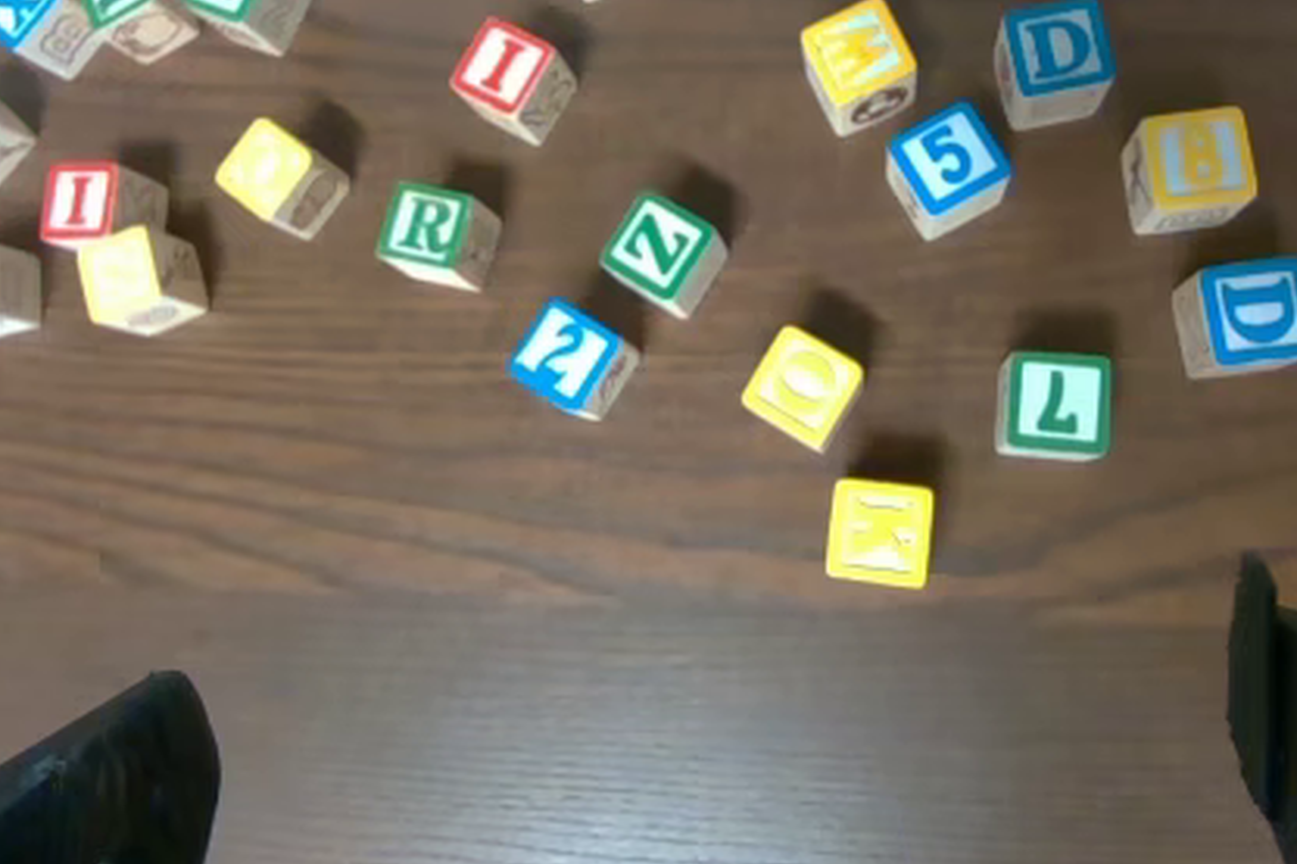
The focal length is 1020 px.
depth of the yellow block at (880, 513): 12.3 inches
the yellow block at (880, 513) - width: 1.2 inches
